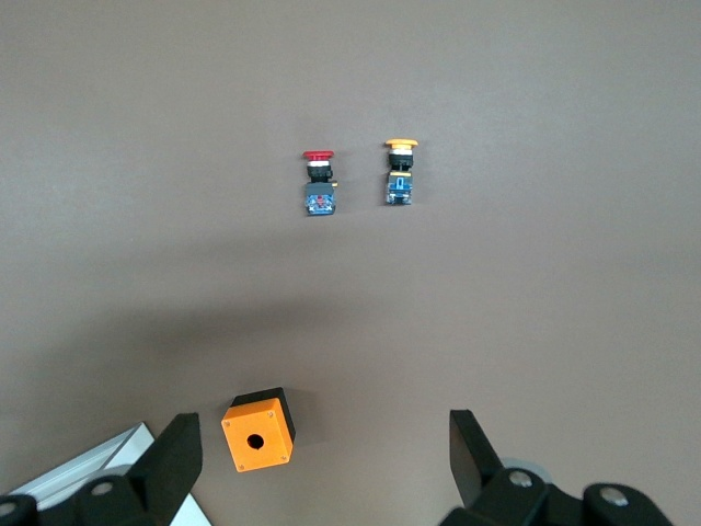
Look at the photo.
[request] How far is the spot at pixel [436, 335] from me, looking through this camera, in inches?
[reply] I'd say 22.7 inches.
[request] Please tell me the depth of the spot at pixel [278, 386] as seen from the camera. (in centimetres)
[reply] Estimated at 59.6 centimetres.
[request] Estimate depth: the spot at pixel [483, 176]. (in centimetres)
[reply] Its depth is about 53.7 centimetres.
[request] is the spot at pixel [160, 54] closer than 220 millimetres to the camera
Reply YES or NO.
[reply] NO
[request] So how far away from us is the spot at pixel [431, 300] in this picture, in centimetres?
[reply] The spot at pixel [431, 300] sits about 56.9 centimetres away.
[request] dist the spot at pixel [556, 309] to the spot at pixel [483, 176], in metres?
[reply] 0.206 metres
